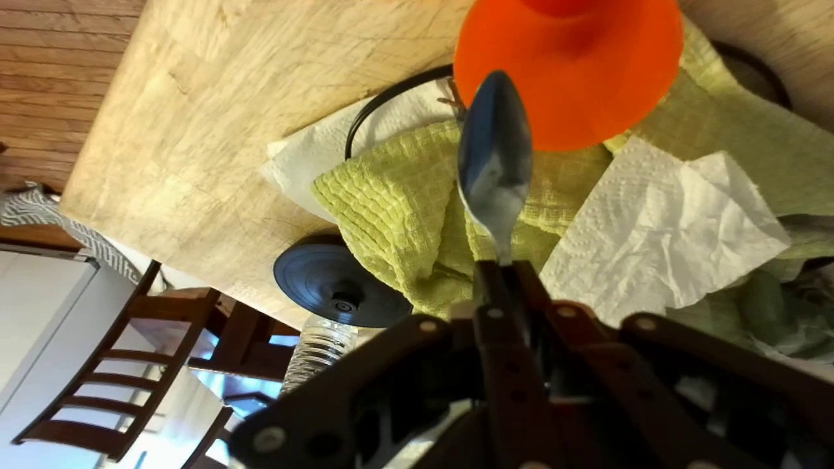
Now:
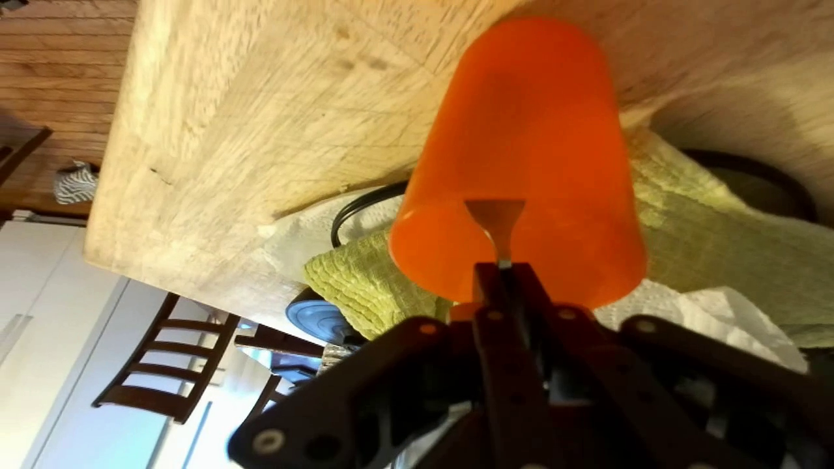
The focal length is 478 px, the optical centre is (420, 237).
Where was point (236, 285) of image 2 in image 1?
[223, 240]
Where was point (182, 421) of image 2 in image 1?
[117, 458]
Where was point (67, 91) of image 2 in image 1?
[31, 105]
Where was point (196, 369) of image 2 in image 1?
[138, 402]
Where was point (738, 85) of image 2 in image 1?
out of view
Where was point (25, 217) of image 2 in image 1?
out of view
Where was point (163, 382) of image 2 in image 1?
[98, 417]
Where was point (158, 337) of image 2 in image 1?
[97, 369]
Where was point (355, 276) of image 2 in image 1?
[368, 181]
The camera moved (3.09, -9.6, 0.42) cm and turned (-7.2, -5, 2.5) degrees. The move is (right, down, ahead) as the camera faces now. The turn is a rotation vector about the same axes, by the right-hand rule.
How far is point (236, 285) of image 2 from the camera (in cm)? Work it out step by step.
Same point in image 1: (223, 240)
Lens distortion: small
Corrected for the turn = (223, 240) rotated by (7.2, 5, -2.5) degrees = (268, 188)
Disparity in y = 188 - 285 = -97 px
Pixels from centre = 188 - 237 = -49 px
Depth = (focal length · move down - pixels from centre · move ahead) / disparity = (478 · (-9.6) - (-49) · 0.42) / (-97) = (-4588.8 - (-20.58)) / (-97) = -4568.22 / (-97) = 47.1 cm
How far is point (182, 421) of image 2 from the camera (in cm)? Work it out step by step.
Same point in image 1: (117, 458)
Lens distortion: small
Corrected for the turn = (117, 458) rotated by (7.2, 5, -2.5) degrees = (193, 391)
Disparity in y = 391 - 421 = -30 px
Pixels from centre = 391 - 237 = 154 px
Depth = (focal length · move down - pixels from centre · move ahead) / disparity = (478 · (-9.6) - 154 · 0.42) / (-30) = (-4588.8 - 64.68) / (-30) = -4653.48 / (-30) = 155.1 cm
